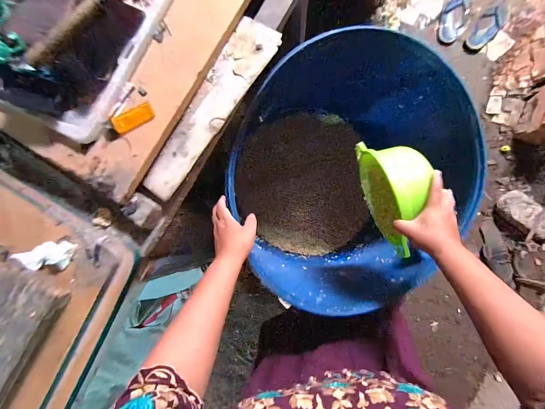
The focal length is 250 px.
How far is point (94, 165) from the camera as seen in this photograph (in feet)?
1.320

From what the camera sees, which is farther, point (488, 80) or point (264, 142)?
point (488, 80)

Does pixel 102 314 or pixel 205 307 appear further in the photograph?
pixel 102 314

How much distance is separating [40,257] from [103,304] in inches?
4.72

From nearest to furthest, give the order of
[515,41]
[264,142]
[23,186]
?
[23,186]
[264,142]
[515,41]

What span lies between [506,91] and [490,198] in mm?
494

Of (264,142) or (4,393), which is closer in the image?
(4,393)

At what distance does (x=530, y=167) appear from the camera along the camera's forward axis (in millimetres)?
1080

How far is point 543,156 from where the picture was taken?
1.047 meters

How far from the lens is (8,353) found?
362mm

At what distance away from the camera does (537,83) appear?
1.070 metres

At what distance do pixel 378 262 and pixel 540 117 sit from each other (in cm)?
96.4

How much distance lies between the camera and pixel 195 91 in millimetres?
416

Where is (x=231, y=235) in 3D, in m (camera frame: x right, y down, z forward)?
(-0.068, 0.052, 0.423)

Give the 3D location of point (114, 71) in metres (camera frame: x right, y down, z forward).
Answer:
(-0.245, -0.206, 0.396)

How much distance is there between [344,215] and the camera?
1.061 meters

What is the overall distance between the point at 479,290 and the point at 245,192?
0.802m

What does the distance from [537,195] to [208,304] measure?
1.448 metres

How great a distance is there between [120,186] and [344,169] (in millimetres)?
859

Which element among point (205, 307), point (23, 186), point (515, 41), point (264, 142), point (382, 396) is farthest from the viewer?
point (515, 41)

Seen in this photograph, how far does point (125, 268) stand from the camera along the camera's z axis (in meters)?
0.404

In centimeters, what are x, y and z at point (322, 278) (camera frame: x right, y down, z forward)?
(14.5, 21.5, 73.5)

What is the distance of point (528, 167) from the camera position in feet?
3.568
